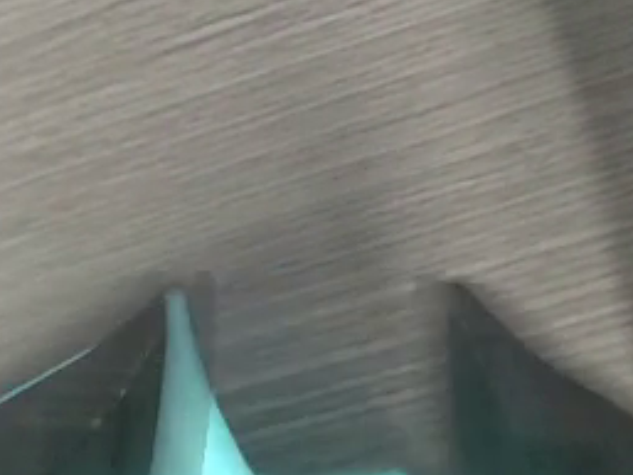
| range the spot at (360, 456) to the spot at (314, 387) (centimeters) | 2.1 |
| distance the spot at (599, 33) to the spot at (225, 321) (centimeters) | 12.3 |
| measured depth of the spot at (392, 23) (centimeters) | 25.6 |
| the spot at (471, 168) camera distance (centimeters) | 24.9 |
